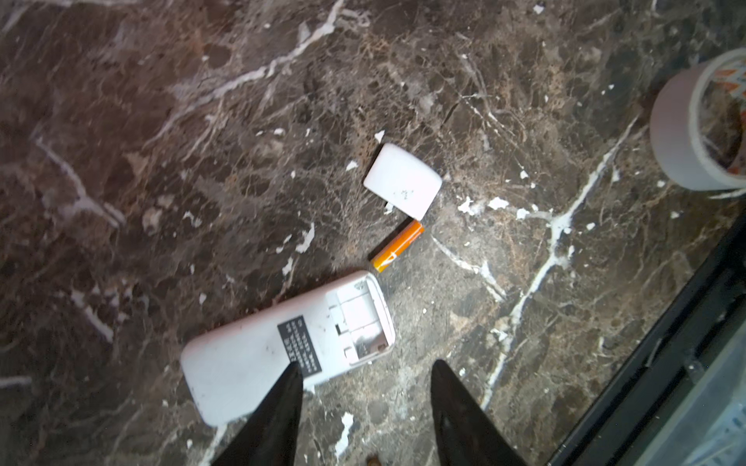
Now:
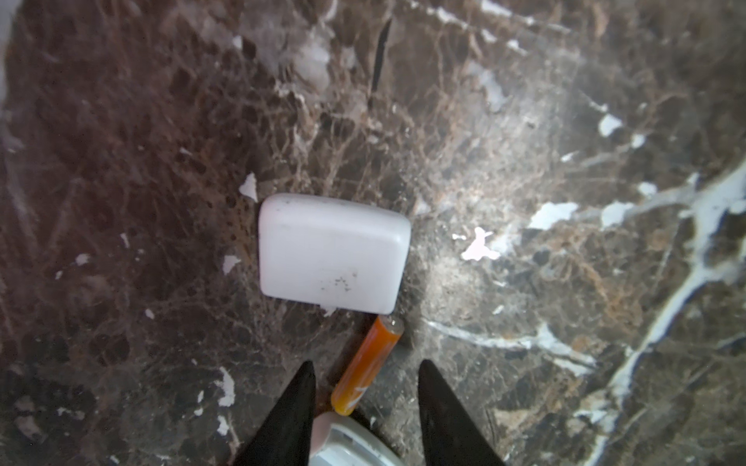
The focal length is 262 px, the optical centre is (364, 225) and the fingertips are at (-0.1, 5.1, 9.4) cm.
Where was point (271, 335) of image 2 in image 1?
[351, 213]
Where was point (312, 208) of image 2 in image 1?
[404, 155]
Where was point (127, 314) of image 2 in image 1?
[280, 169]
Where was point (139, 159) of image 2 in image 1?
[338, 103]
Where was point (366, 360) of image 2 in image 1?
[403, 238]
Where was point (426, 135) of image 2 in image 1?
[458, 148]
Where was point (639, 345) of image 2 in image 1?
[526, 292]
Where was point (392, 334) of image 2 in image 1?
[421, 227]
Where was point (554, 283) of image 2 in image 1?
[494, 238]
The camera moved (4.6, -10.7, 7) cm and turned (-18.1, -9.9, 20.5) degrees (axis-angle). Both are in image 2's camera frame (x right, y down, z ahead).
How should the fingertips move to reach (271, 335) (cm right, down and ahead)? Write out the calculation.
Same point in image 1: (351, 213)
Lens distortion: small
Without the rotation = (351, 213) rotated by (18.1, 9.9, -20.5) degrees = (377, 125)
Parallax in y = 125 - 335 = -210 px
Pixels from centre = 125 - 225 = -100 px
Depth = (focal length × move down - pixels from centre × move ahead) / parallax = (262 × (-10.7) - (-100) × 7) / (-210) = (-2803.4 - (-700)) / (-210) = -2103.4 / (-210) = 10.0 cm
Right of the camera ≈ -3.6 cm
Down from the camera ≈ 3.9 cm
Offset = (right, down, depth) - fingertips = (-3.6, 3.9, 10.0) - (-0.1, 5.1, 9.4) = (-3.5, -1.2, 0.6) cm
Is that point where the fingertips would close? maybe
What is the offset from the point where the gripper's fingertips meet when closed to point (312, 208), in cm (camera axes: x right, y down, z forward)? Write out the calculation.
Same point in image 1: (404, 155)
Lens distortion: small
Without the rotation = (404, 155) rotated by (18.1, 9.9, -20.5) degrees = (412, 30)
Parallax in y = 30 - 208 = -178 px
Pixels from centre = 30 - 225 = -195 px
Depth = (focal length × move down - pixels from centre × move ahead) / parallax = (262 × (-10.7) - (-195) × 7) / (-178) = (-2803.4 - (-1365)) / (-178) = -1438.4 / (-178) = 8.1 cm
Right of the camera = (x - centre x) × depth / focal length = (312 - 364) × 8.1 / 262 = -1.6 cm
Down from the camera = (y - centre y) × depth / focal length = (208 - 225) × 8.1 / 262 = -0.5 cm
Offset = (right, down, depth) - fingertips = (-1.6, -0.5, 8.1) - (-0.1, 5.1, 9.4) = (-1.5, -5.6, -1.3) cm
Is that point where the fingertips would close? no
